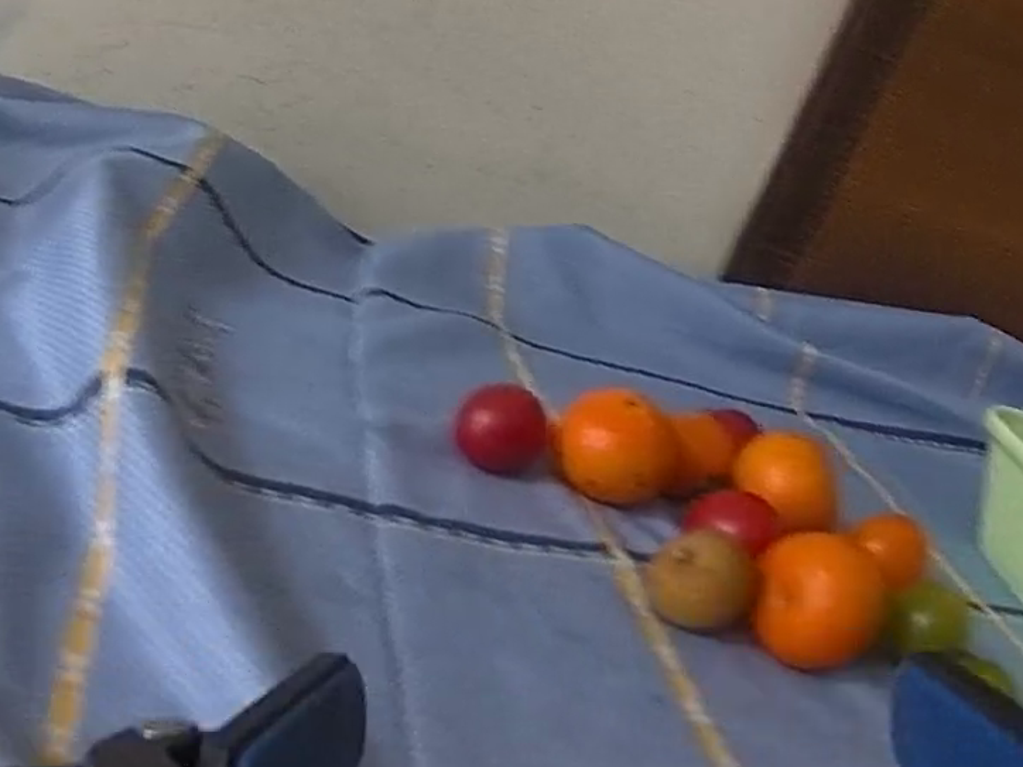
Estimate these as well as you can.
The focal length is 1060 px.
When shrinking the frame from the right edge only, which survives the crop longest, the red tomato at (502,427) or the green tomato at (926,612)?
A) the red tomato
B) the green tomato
A
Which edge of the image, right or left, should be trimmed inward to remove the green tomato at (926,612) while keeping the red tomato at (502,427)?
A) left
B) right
B
